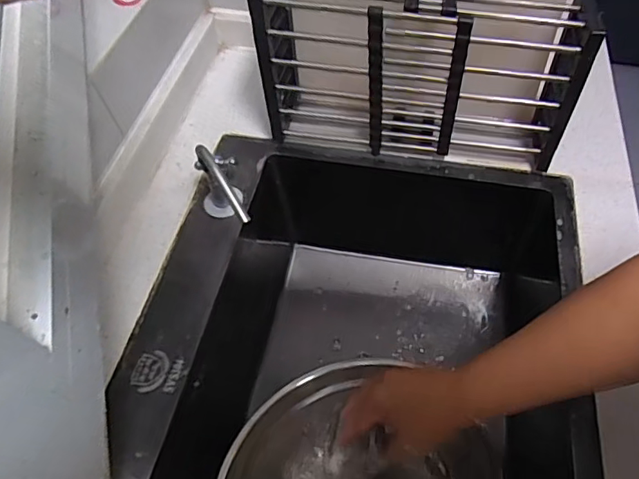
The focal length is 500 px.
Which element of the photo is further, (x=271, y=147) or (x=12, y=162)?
(x=271, y=147)

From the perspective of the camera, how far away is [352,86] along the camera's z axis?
1.864ft

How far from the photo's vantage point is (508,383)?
0.39m

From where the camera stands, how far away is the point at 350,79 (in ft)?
1.84

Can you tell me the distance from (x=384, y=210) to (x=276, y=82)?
0.24m

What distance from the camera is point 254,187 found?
0.64m

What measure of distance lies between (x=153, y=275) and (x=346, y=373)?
9.24 inches

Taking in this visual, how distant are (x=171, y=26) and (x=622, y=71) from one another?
153.6 cm

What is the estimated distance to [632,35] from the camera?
145.4 cm

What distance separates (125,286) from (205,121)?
0.24m

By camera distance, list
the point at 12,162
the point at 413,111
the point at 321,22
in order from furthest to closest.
the point at 413,111, the point at 321,22, the point at 12,162

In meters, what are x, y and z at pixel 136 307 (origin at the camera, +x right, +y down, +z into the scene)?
(-0.185, 0.067, 0.563)

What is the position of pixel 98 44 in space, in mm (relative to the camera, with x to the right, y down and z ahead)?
(-240, -216, 573)

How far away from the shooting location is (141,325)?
55.2 cm

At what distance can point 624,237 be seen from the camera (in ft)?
1.79

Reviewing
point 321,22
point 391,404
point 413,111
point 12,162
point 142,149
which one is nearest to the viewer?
point 12,162

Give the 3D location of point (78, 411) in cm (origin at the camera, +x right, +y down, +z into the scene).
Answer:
(-12.7, 9.1, 30.7)

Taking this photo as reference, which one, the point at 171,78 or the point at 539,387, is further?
the point at 171,78

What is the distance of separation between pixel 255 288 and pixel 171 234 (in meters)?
0.19

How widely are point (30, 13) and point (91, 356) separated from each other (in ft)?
0.98

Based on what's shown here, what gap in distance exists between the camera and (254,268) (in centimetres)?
76.5

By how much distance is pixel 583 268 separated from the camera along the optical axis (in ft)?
1.76

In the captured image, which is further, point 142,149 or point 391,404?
point 142,149
